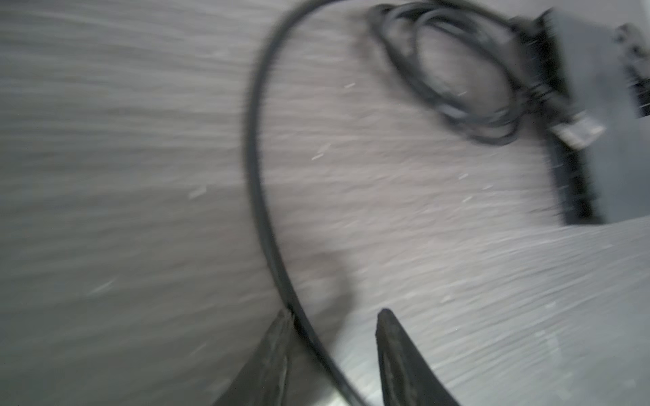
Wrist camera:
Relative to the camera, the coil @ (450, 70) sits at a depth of 16.2cm.
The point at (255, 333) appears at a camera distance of 9.4cm.
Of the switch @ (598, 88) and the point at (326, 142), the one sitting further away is the switch @ (598, 88).
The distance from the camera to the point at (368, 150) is 12.8cm.
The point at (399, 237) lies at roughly 12.6cm from the camera.
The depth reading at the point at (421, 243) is 13.0cm.
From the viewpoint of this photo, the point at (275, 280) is 10.0cm away.
